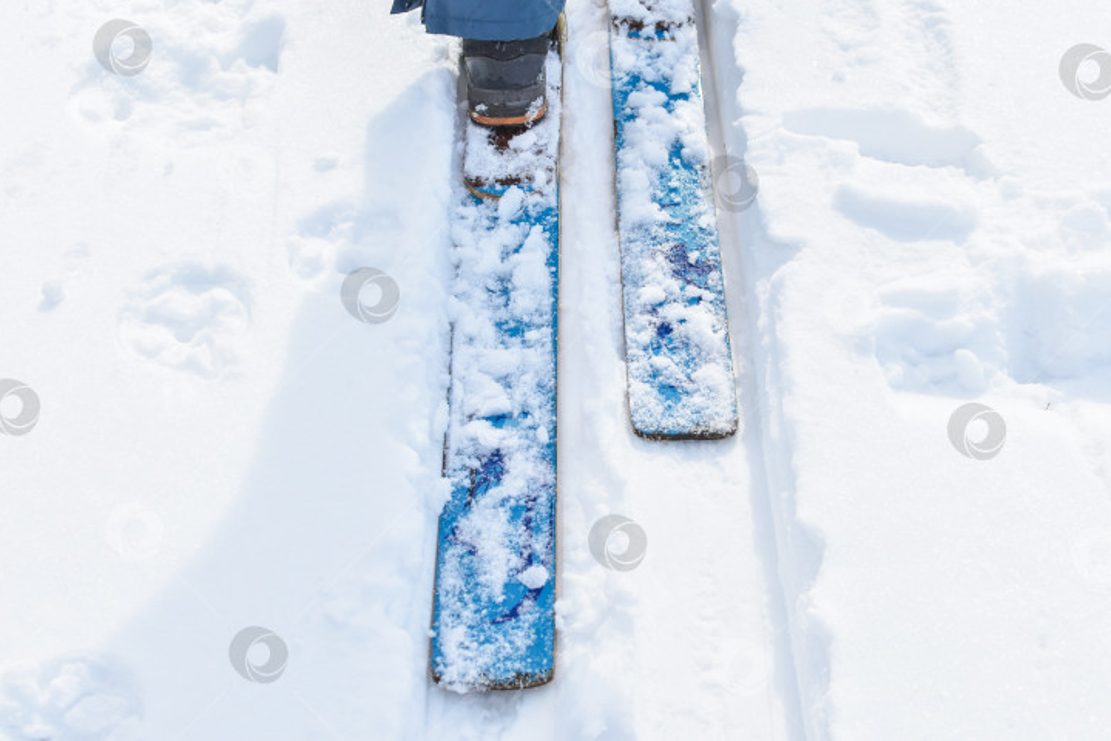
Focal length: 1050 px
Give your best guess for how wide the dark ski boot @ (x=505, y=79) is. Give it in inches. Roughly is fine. 4 in
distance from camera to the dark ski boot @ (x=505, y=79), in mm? The depth is 1277 mm.
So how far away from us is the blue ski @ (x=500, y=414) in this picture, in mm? The depth is 1119 mm.
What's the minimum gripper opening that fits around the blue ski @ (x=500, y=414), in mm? I'd say 104 mm.
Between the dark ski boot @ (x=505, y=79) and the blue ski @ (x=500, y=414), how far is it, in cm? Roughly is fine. Roughly 43 cm.
